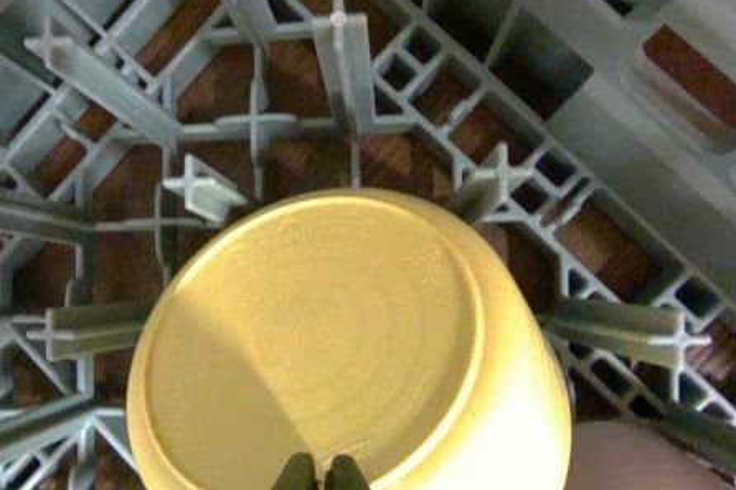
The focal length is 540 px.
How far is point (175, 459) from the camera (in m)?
0.117
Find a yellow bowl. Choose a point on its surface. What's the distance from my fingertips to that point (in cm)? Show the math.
Where the fingertips would meet: at (311, 481), depth ≈ 9.5 cm
Yellow bowl: at (344, 342), depth ≈ 11.6 cm
Ahead = object depth − fingertip depth = 11.6 − 9.5 = 2.1 cm
Right of the fingertips ≈ 0.7 cm
Down from the fingertips ≈ -2.2 cm
Straight-line distance = √(ahead² + right² + down²) = √(2.1² + 0.7² + (-2.2)²) = 3.1 cm
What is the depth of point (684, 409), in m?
0.179
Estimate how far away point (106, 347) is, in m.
0.154
